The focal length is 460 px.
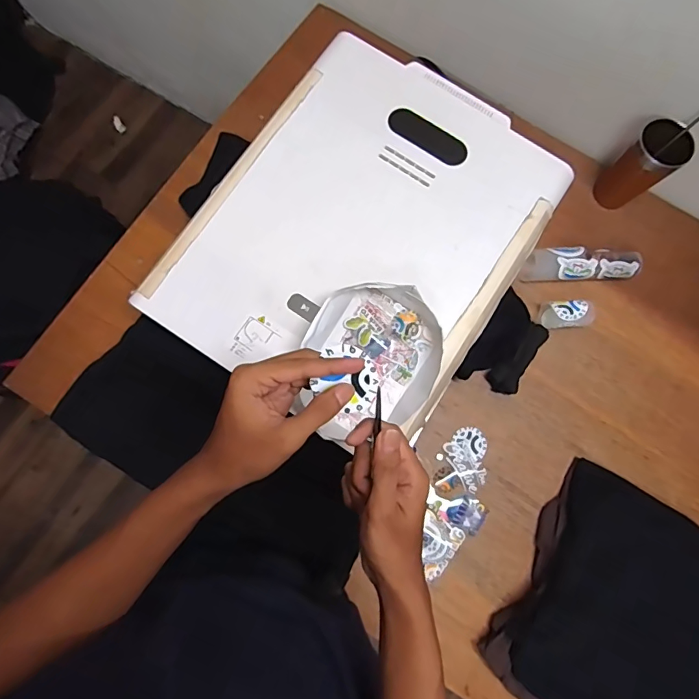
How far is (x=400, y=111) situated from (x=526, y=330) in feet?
1.25

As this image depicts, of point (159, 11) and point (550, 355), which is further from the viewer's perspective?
point (159, 11)

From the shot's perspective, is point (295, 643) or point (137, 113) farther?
point (137, 113)

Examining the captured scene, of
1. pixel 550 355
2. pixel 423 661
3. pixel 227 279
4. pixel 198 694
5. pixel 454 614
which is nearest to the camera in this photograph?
pixel 198 694

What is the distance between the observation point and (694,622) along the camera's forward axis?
0.69 metres

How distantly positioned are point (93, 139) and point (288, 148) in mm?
1464

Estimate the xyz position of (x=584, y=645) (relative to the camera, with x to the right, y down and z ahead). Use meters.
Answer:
(0.350, 0.440, 0.680)

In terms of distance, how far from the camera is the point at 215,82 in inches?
68.86

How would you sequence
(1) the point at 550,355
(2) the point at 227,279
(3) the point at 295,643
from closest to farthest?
(3) the point at 295,643 < (2) the point at 227,279 < (1) the point at 550,355

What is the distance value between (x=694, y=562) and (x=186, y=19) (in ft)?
6.89

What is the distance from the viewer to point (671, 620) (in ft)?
2.29

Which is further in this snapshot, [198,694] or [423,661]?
[423,661]

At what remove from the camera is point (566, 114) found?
926 millimetres

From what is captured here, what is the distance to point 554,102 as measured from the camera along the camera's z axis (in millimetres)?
929

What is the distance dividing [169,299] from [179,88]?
151.9 cm

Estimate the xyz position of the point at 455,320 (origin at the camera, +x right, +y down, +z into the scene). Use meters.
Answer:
(0.139, -0.038, 0.596)

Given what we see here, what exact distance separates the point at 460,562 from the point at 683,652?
1.160 ft

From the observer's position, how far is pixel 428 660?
0.36m

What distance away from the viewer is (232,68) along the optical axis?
5.714ft

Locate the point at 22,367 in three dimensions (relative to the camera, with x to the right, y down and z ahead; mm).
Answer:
(-513, 28, 710)

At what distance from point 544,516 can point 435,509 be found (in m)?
0.17

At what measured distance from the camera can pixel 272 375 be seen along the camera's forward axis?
0.35m

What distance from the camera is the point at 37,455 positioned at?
4.754 feet
